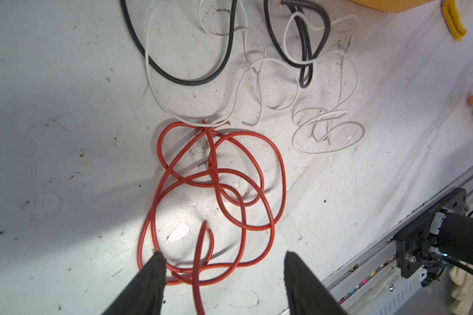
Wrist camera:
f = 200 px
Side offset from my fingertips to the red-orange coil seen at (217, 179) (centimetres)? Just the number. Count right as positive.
-0.6

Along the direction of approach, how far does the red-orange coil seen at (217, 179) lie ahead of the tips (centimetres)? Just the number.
6.0

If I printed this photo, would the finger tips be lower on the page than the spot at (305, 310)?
no

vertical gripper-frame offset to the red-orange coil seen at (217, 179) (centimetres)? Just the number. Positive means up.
0.6

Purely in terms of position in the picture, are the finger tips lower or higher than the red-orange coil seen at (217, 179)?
lower

